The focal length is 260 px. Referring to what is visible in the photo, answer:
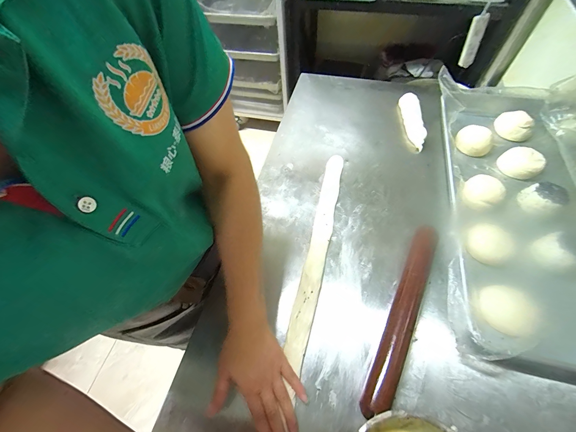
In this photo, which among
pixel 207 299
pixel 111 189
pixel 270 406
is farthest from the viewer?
pixel 207 299

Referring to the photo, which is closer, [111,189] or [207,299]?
[111,189]

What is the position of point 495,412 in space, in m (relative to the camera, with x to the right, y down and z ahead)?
(0.288, 0.273, 0.357)

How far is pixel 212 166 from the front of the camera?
0.297 meters

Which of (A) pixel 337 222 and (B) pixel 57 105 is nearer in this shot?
(B) pixel 57 105

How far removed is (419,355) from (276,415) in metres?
0.232

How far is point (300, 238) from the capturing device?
505 millimetres

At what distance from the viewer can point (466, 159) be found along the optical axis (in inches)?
23.12

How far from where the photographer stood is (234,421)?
396 mm

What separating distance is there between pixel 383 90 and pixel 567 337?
26.16 inches

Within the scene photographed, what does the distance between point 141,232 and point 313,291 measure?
1.022 feet

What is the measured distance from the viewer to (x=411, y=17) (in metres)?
1.233

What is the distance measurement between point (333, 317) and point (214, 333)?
0.215m

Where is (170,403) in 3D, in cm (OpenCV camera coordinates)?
(-17.3, 27.6, 37.9)

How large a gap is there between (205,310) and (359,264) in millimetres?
301

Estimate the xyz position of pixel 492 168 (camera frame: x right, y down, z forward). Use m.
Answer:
(0.443, -0.103, 0.559)

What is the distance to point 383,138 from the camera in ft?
2.143

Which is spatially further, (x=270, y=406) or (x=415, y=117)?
(x=415, y=117)

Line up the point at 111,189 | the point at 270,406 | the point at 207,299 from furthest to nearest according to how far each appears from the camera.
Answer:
the point at 207,299 > the point at 270,406 > the point at 111,189

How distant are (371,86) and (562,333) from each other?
2.236ft

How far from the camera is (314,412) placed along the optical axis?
366mm

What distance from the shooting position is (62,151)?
0.157 meters

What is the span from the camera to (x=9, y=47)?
11.3 cm
